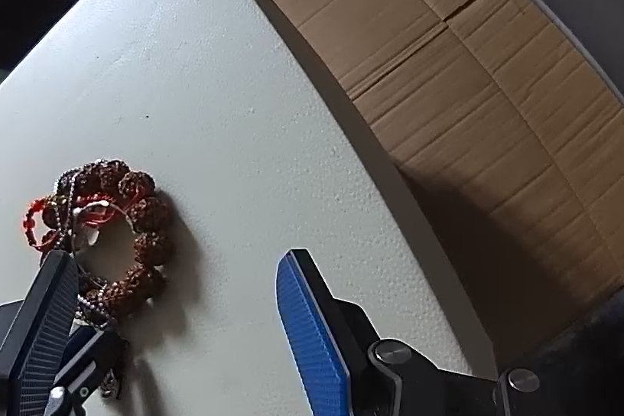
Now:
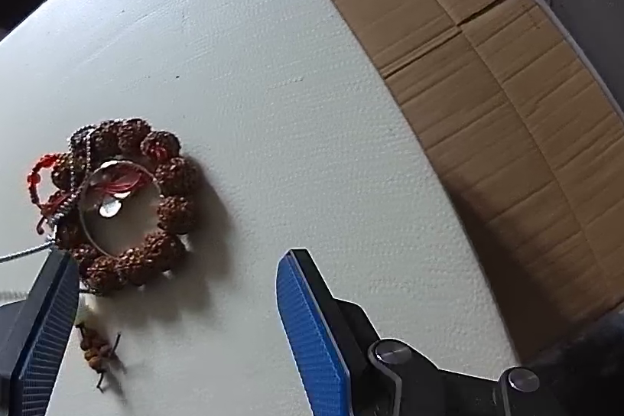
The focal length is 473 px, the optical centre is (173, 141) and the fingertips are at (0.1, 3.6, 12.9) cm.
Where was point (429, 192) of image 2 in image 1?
[372, 208]
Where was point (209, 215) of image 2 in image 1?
[181, 245]
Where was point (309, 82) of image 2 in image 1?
[264, 111]
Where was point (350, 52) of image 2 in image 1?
[297, 79]
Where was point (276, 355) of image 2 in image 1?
[255, 365]
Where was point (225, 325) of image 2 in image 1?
[201, 343]
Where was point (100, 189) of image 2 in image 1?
[86, 227]
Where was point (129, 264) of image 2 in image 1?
[114, 295]
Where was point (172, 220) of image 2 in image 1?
[146, 254]
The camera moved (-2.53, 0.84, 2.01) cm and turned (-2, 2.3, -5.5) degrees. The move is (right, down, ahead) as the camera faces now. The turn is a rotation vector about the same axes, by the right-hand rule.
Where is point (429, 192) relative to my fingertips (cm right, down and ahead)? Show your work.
Same point in image 1: (372, 208)
Lens distortion: too large to triangulate
Depth ≈ 15.7 cm
Right of the camera ≈ 9.5 cm
Down from the camera ≈ 1.9 cm
Offset = (right, down, depth) - fingertips = (9.5, 1.9, 15.7) - (0.1, 3.6, 12.9) = (9.4, -1.7, 2.8) cm
Between the fingers? no
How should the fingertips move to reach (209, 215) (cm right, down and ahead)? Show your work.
Same point in image 1: (181, 245)
Lens distortion: small
With the camera's turn undone = (181, 245) rotated by (2, -2.3, 5.5) degrees = (153, 227)
Disparity in x = 153 - 209 = -56 px
Pixels from centre = 153 - 173 = -20 px
Depth = (focal length · move right - pixels from centre · move ahead) / disparity = (473 · (-2.53) - (-20) · 2.01) / (-56) = (-1196.69 - (-40.2)) / (-56) = -1156.49 / (-56) = 20.7 cm
Right of the camera = (x - centre x) · depth / focal length = (209 - 173) · 20.7 / 473 = 1.6 cm
Down from the camera = (y - centre y) · depth / focal length = (215 - 141) · 20.7 / 473 = 3.2 cm
Offset = (right, down, depth) - fingertips = (1.6, 3.2, 20.7) - (0.1, 3.6, 12.9) = (1.5, -0.4, 7.8) cm
Between the fingers? no
